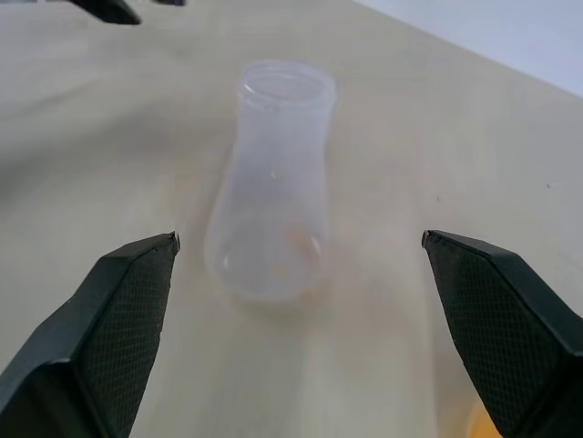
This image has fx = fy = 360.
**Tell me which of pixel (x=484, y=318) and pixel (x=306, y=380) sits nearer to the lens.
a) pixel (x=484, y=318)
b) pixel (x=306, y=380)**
a) pixel (x=484, y=318)

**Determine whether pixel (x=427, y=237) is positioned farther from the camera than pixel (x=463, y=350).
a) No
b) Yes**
b) Yes

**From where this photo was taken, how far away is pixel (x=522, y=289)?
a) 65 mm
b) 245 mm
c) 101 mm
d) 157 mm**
a) 65 mm

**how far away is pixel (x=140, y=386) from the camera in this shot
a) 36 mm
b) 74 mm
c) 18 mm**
b) 74 mm

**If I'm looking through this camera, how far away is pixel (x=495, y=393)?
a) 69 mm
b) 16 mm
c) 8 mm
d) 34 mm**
a) 69 mm

